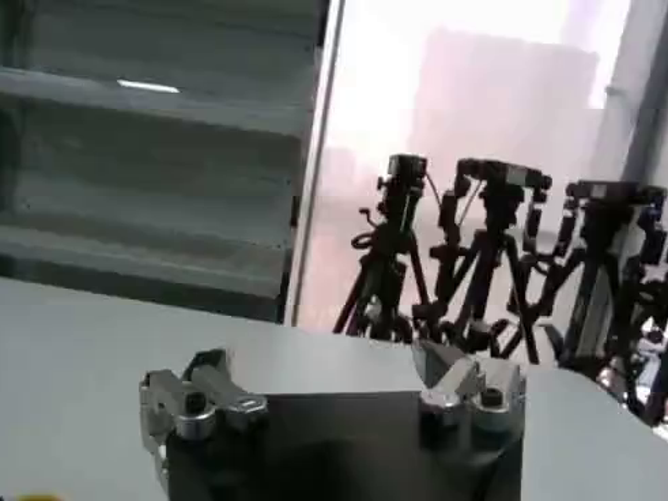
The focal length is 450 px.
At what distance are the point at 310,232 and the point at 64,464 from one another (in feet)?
3.844

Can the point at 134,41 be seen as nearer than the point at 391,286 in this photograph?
No

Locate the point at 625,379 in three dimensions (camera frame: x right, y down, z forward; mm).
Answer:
(707, 312, 1105)

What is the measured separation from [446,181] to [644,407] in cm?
84.5

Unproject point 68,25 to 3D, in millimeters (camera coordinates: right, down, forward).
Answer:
(-792, -670, 1314)

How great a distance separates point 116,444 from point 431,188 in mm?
1325

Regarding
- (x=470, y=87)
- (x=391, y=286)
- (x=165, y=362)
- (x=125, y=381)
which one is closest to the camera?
(x=125, y=381)

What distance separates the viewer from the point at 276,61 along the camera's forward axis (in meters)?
1.333

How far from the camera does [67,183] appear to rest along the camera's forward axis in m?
1.352

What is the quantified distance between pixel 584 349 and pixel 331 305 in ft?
2.353

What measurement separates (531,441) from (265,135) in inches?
44.53

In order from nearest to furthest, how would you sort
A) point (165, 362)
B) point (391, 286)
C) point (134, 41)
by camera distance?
1. point (165, 362)
2. point (391, 286)
3. point (134, 41)

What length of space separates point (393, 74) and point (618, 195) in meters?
0.736

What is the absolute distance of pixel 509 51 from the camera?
4.937 feet

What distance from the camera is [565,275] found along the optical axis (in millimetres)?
1264

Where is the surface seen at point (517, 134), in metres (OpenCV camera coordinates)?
(0.620, -0.393, 1.550)

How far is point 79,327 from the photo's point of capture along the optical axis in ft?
1.514

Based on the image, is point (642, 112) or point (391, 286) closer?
point (391, 286)

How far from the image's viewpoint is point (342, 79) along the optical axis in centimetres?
141.0

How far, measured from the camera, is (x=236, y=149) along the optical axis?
1.339 metres

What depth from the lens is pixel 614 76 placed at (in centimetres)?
153.5

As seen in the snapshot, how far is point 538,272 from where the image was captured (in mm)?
1332

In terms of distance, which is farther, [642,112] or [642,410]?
[642,112]
